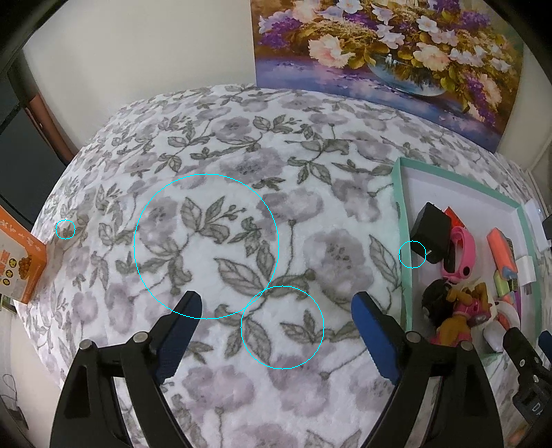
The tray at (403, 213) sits 18 cm from the camera.
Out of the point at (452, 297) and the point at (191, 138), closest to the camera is the point at (452, 297).
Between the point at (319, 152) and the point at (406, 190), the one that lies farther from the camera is the point at (319, 152).
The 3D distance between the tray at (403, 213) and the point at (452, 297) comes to 10 cm.
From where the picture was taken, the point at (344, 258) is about 20 cm away.
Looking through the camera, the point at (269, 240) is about 21 cm away.
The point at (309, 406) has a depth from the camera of 14 cm.
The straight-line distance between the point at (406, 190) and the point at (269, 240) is 18 cm.
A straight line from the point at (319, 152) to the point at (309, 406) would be 28 cm long.
